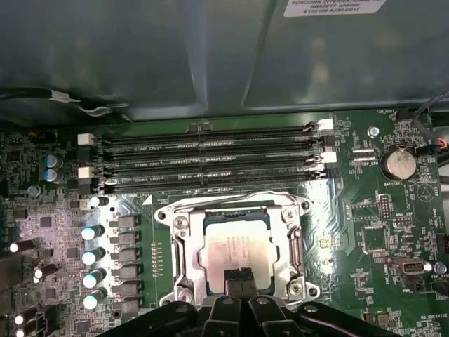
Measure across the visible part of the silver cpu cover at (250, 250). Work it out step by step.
Real span ≈ 8.2 cm
Endpoints: (172, 255), (301, 248)
Apparent span = √((301 - 172)² + (255 - 248)²) = 129 px
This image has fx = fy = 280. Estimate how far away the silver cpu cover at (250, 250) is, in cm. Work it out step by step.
Distance from the camera = focal length × real span / apparent span = 280 × 8.2 / 129 = 17.8 cm
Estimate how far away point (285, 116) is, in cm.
18.7
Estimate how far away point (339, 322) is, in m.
0.097
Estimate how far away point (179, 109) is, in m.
0.180
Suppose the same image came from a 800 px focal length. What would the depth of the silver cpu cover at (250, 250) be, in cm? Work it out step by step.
Distance from the camera = focal length × real span / apparent span = 800 × 8.2 / 129 = 50.9 cm
